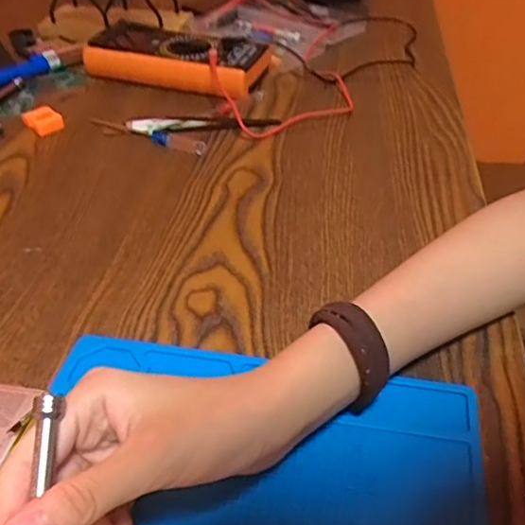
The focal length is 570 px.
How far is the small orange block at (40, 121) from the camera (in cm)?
51.9
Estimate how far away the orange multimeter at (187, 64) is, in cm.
59.8
